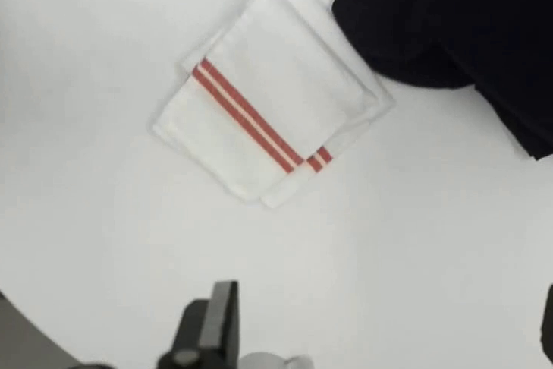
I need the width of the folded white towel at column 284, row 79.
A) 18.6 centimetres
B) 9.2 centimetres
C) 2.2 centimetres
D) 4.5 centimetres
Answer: A)
